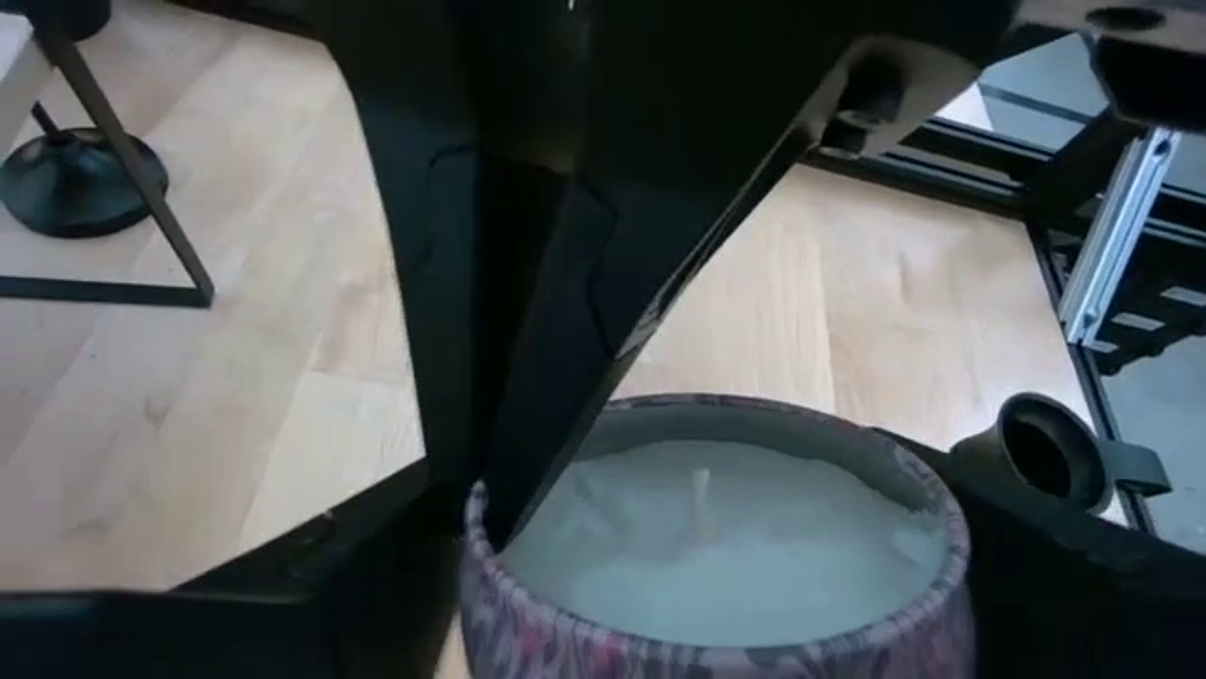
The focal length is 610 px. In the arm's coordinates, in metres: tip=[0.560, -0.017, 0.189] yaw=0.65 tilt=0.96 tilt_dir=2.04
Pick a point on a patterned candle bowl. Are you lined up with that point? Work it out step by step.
Patterned candle bowl: at (530, 640)
Where the gripper would land if it went straight down: (664, 452)
Gap right in the image: about -0.024 m
Gap up in the image: about -0.035 m
Image right, in the arm's axes = (cos(yaw), sin(yaw)) = (cos(0.65), sin(0.65)) = (0.796, 0.605)
Image up, in the arm's axes = (-sin(yaw), cos(yaw)) = (-0.605, 0.796)
Move = gap right * image right + gap up * image up = -0.024 * (0.796, 0.605) + (-0.035) * (-0.605, 0.796) = (0.002, -0.042) m
New position = tip + move = (0.560, -0.017) + (0.002, -0.042) = (0.562, -0.059) m
Distance to move = sqrt(0.002^2 + (-0.042)^2) = 0.042 m
Lined up (within 0.02 m)? 0.042 >= 0.02, so no
